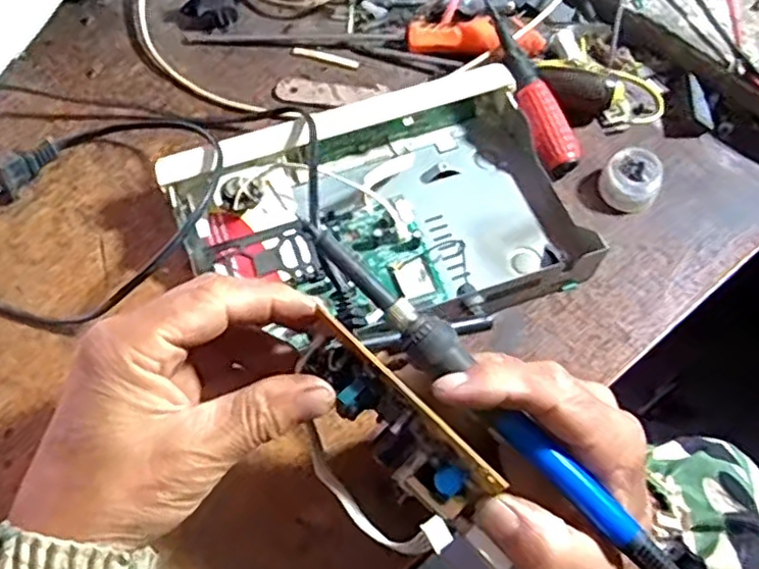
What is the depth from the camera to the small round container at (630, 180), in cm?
43.0
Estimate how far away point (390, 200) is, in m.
0.39
